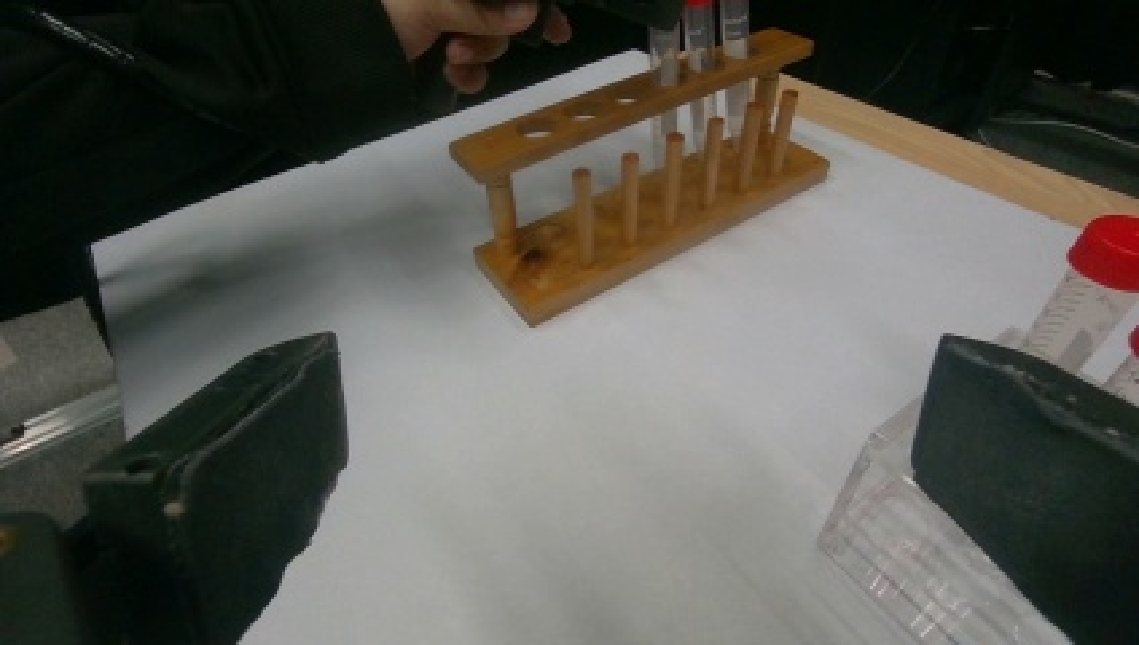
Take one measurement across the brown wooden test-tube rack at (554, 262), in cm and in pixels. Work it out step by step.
Physical span ≈ 19.2 cm
Opposite edges: (495, 232), (791, 118)
Apparent span = sqrt((791 - 495)^2 + (232 - 118)^2) = 317 px
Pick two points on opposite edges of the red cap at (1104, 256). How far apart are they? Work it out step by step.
Physical span ≈ 1.9 cm
Opposite edges: (1104, 216), (1104, 283)
Apparent span = 283 - 216 = 67 px
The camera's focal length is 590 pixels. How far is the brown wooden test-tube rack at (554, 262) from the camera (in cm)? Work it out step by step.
Distance from the camera = focal length * physical span / apparent span = 590 * 19.2 / 317 = 35.7 cm
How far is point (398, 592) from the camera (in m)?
0.22
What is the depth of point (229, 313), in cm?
34.7
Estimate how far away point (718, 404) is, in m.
0.28
